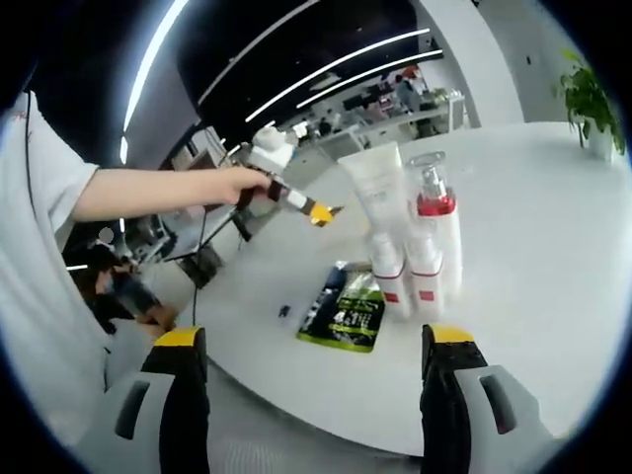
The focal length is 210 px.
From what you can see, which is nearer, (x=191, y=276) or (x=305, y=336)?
(x=305, y=336)

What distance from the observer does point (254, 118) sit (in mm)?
4073

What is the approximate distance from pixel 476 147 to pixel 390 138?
1.799 meters

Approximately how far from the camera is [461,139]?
0.640 meters

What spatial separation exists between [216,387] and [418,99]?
14.616 ft

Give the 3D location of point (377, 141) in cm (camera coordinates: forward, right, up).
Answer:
(217.0, 75.1, 111.2)

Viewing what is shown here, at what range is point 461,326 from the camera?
0.553ft

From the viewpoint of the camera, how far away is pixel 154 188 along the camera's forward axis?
249 millimetres

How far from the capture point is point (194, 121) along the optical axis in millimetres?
471

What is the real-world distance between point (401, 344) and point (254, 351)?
21.9cm

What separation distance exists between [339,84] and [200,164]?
455.0 cm

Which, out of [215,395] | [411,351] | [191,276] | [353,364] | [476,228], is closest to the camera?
[411,351]

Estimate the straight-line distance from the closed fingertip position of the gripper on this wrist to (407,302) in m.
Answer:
0.113

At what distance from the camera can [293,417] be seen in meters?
0.170

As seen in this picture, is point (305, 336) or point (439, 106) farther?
point (439, 106)

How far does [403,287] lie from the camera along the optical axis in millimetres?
189

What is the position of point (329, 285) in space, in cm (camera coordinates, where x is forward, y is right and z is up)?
(33.6, 2.7, -7.9)

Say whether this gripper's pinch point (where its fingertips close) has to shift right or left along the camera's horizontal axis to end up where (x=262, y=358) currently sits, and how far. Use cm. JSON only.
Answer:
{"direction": "left", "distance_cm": 8.7}

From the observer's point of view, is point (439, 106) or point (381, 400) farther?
point (439, 106)

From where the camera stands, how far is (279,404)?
18.9 cm

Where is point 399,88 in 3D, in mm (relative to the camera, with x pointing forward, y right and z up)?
(3125, 1722, 2973)

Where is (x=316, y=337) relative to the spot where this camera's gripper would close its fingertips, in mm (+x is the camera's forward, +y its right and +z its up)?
(132, -7, -79)

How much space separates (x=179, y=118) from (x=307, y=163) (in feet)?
7.452

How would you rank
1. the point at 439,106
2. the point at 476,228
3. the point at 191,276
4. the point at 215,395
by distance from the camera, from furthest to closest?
the point at 439,106, the point at 191,276, the point at 476,228, the point at 215,395

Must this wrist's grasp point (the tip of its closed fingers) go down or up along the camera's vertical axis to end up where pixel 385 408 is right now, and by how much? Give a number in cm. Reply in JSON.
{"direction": "down", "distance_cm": 10.7}

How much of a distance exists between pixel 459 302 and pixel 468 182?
33.9cm

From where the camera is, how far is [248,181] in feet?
1.043
